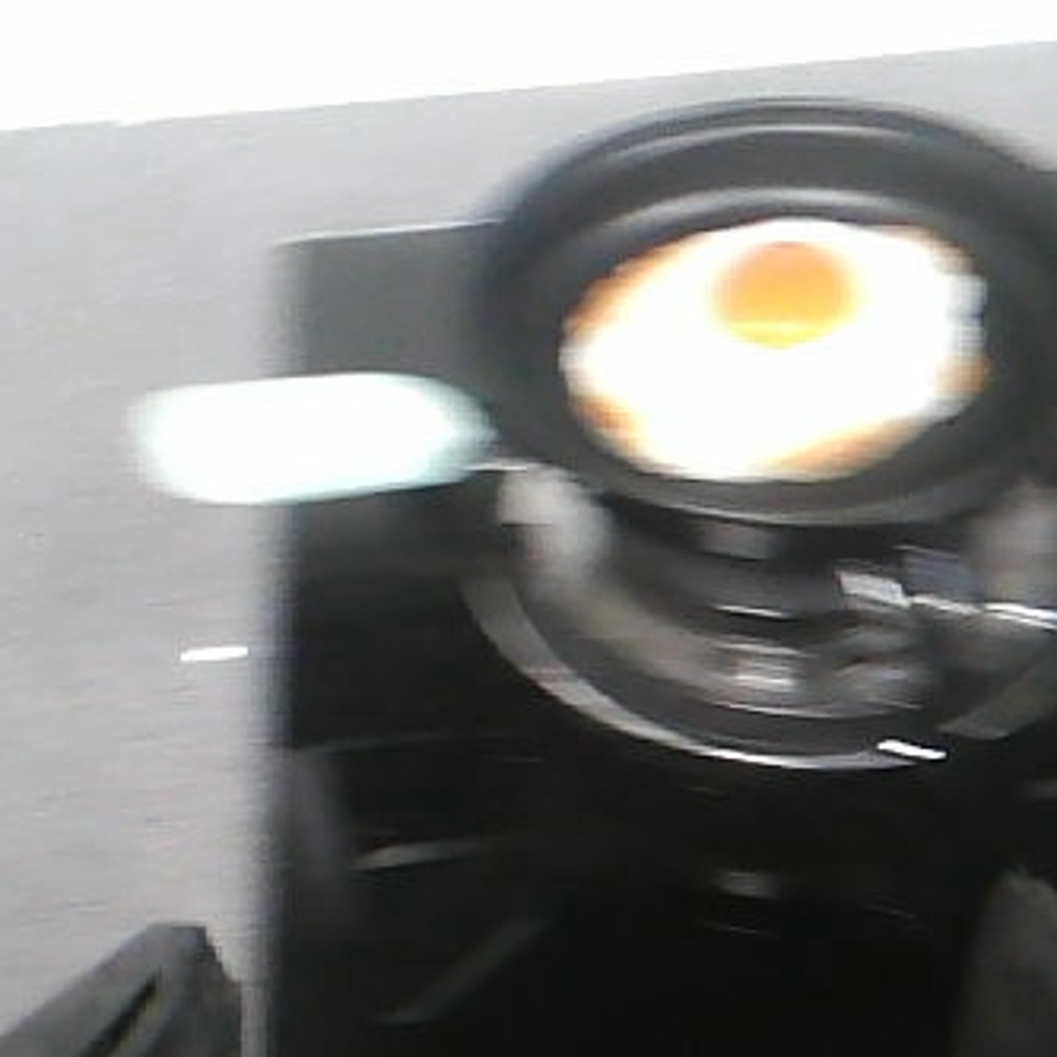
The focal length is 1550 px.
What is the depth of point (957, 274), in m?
0.401
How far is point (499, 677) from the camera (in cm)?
40.9
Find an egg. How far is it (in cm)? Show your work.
Position in the image: (788, 347)
Edges: (563, 350), (982, 350)
Apparent span = 982 - 563 = 419 px
True span ≈ 10.3 cm
Depth = focal length * true span / apparent span = 1550 * 10.3 / 419 = 38.1 cm
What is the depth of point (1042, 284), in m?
0.393
